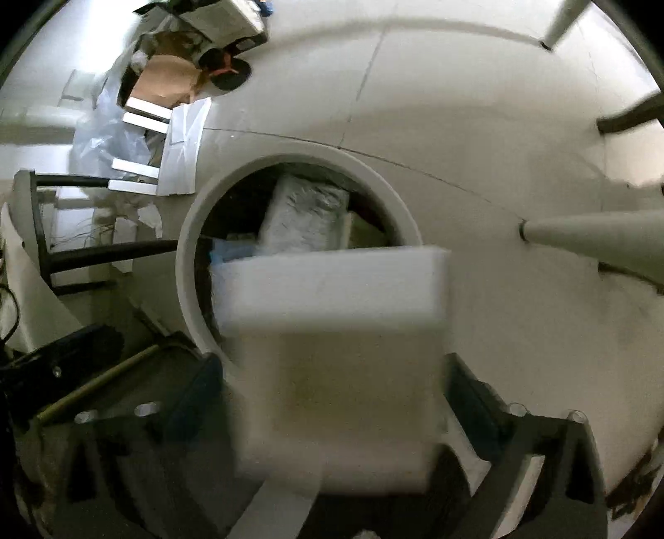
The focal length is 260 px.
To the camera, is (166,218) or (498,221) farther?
(166,218)

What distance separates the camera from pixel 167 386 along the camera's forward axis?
18.41 inches

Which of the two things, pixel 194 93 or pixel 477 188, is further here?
pixel 194 93

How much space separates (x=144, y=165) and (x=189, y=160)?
14.4cm

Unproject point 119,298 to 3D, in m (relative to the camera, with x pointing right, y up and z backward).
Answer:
(-0.698, -0.060, -0.636)

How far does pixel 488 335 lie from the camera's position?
15.40 inches

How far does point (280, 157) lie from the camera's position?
164 mm

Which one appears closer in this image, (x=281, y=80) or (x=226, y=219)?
(x=226, y=219)

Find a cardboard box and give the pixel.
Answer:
(166,79)

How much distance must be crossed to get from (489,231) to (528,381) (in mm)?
319

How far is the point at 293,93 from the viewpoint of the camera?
410 mm

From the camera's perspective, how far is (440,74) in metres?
0.335

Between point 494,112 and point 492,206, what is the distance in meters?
0.192

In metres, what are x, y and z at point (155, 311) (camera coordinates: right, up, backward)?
(-0.493, -0.087, -0.602)

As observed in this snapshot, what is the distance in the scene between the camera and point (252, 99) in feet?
1.416

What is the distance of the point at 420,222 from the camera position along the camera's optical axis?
39.7 centimetres

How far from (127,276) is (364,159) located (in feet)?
2.519

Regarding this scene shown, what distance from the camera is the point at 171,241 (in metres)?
0.466
